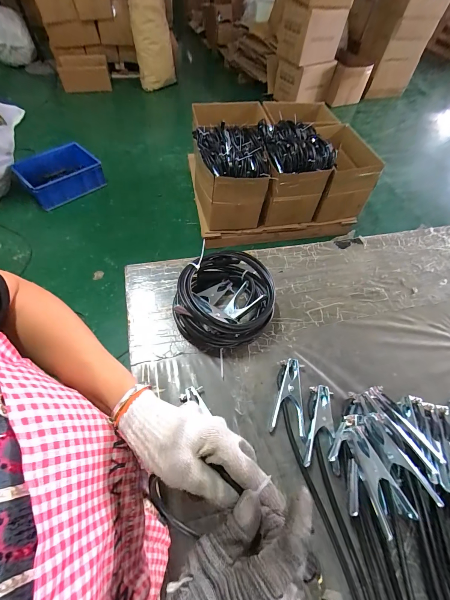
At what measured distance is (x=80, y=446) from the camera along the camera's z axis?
20.6cm

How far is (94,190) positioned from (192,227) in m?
0.79

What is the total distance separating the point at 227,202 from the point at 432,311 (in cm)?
107.0

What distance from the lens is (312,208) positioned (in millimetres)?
1517

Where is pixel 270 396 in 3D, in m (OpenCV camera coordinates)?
(0.084, 0.178, 0.504)

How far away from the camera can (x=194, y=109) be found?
71.79 inches

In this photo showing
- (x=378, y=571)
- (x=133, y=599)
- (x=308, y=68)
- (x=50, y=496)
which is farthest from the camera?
(x=308, y=68)

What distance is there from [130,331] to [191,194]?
1625 mm

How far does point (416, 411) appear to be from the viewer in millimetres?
475

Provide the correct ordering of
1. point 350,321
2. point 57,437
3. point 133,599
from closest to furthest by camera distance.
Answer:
point 57,437, point 133,599, point 350,321

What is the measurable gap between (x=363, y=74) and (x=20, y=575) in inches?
117.46

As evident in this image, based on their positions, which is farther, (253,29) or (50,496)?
(253,29)

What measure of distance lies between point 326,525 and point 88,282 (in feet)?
4.94

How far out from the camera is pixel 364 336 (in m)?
0.59

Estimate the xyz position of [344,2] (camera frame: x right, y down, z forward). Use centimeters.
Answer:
(71.6, -178.4, 163.4)

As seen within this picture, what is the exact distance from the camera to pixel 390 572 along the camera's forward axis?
0.38 m

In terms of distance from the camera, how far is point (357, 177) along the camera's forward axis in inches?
55.16

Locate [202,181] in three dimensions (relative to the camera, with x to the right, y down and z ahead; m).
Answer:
(-0.116, -0.615, 1.418)

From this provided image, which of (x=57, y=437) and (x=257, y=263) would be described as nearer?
(x=57, y=437)

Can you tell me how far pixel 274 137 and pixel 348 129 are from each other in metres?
0.46

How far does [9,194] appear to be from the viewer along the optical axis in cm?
178.3

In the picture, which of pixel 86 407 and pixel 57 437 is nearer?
pixel 57 437

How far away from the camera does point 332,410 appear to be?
19.89 inches
